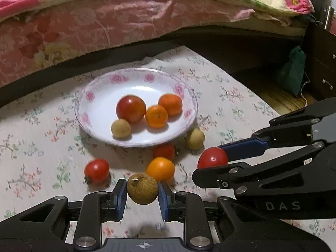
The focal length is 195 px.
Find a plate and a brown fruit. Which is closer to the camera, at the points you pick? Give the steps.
Plate: pixel (98, 88), depth ~ 31.2 cm
Brown fruit: pixel (142, 189), depth ~ 14.1 cm
Compare the depths: 14.1 < 31.2
Closer: brown fruit
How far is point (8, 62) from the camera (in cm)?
26.8
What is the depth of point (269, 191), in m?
0.084
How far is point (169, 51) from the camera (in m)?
0.428
